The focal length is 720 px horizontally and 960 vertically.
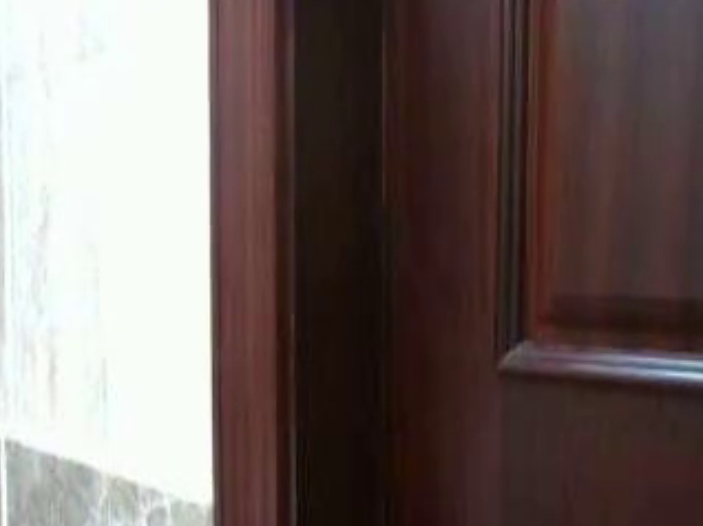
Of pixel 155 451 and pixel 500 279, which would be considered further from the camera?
pixel 155 451

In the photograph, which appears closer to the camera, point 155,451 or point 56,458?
point 155,451

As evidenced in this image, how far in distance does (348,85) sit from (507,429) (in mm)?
243

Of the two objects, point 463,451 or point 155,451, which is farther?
point 155,451

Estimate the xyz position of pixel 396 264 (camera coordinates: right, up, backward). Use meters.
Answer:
(0.040, -0.001, -0.618)

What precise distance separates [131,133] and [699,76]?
50.3 centimetres

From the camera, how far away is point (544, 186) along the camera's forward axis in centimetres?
52.6

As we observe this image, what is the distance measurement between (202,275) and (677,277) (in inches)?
15.26

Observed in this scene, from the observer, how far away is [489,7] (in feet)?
1.85

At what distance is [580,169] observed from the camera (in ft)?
1.66

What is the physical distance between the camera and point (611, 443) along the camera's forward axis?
1.584 ft

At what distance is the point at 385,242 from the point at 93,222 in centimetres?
30.6

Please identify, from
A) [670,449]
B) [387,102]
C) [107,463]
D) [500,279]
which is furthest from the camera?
[107,463]

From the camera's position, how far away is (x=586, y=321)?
1.640 feet

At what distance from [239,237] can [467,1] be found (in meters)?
0.22

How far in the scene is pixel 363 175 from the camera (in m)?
0.61

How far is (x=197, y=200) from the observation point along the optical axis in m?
0.65

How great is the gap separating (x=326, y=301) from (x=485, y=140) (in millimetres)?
157

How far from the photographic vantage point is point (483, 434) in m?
0.56

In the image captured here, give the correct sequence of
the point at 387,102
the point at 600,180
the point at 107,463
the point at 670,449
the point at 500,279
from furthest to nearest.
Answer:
the point at 107,463 → the point at 387,102 → the point at 500,279 → the point at 600,180 → the point at 670,449

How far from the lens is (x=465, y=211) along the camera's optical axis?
1.879 feet

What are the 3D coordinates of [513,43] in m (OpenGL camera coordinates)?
(0.123, 0.125, -0.547)

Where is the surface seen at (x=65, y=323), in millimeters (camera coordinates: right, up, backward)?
(-281, -49, -794)
